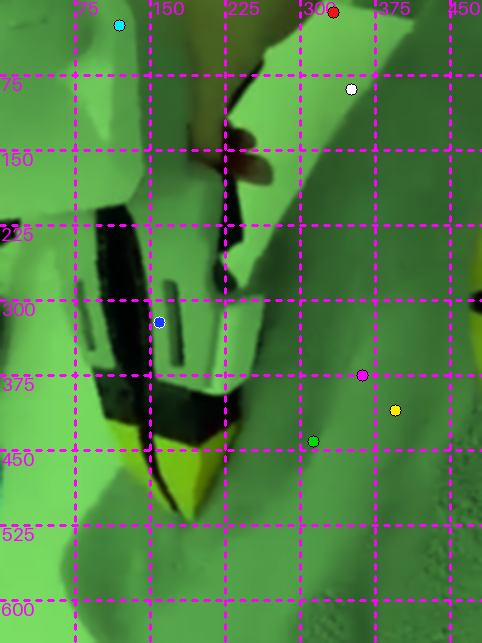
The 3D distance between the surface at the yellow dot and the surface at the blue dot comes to 7.5 cm.
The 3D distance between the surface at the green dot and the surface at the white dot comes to 16.8 cm.
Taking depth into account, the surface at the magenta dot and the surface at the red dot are 23.7 cm apart.
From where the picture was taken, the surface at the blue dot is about 14.3 cm away.
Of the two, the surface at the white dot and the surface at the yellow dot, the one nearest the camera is the surface at the yellow dot.
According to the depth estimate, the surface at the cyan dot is 8.8 cm from the camera.
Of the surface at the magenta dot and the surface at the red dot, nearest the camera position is the surface at the magenta dot.
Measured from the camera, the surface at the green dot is 14.4 cm away.
